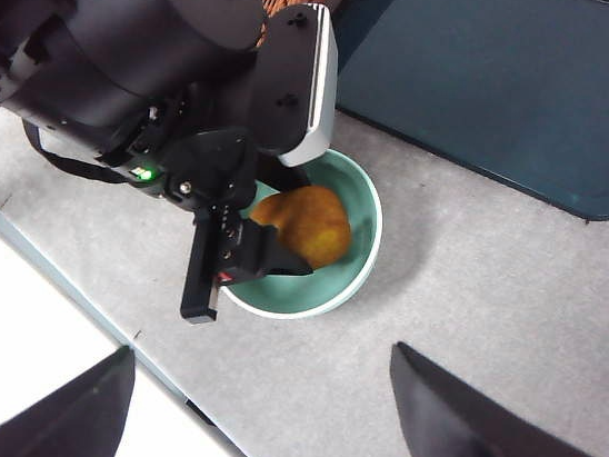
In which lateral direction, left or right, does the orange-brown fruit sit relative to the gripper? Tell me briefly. Right for the orange-brown fruit.
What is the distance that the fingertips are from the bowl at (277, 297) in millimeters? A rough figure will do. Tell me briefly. Around 225 mm, I'd say.
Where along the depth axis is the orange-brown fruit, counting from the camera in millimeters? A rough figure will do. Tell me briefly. The depth is 302 mm.
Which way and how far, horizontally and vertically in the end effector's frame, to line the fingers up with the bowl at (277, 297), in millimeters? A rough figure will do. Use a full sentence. It's 10 mm to the right and 91 mm down in the gripper's frame.
